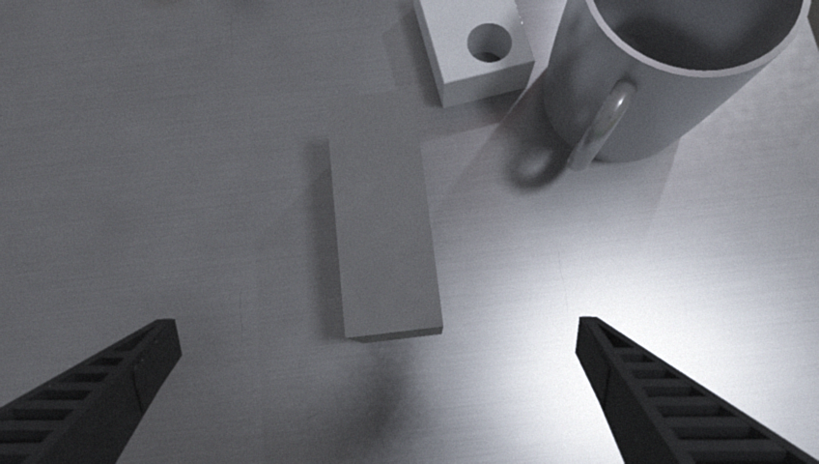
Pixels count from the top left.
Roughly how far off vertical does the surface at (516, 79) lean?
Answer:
around 0 deg
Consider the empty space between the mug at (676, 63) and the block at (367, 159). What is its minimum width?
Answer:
around 7.2 centimeters
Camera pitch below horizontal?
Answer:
around 76 deg
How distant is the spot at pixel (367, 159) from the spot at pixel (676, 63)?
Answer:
around 20.2 centimeters
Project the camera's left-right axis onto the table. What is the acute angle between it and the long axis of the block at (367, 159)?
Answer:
around 84 deg
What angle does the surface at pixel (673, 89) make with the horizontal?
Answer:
around 90 deg
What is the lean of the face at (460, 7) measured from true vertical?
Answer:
around 90 deg
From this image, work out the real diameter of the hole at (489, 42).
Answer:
around 2.5 centimeters
